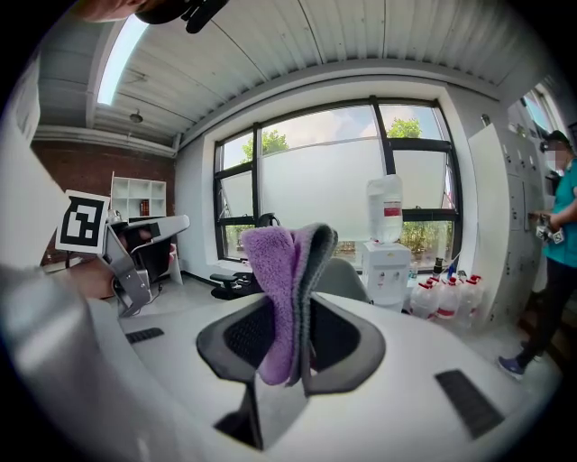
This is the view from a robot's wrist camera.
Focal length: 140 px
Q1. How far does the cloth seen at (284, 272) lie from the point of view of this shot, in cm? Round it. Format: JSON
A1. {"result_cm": 9}

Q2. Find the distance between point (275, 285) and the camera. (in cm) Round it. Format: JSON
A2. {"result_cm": 9}

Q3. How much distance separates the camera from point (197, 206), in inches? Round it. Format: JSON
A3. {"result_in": 80}

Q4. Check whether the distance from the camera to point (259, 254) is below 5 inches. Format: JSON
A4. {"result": true}

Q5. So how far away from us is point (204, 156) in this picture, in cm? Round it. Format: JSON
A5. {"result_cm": 194}

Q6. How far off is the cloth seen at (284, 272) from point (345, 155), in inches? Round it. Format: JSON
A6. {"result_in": 68}

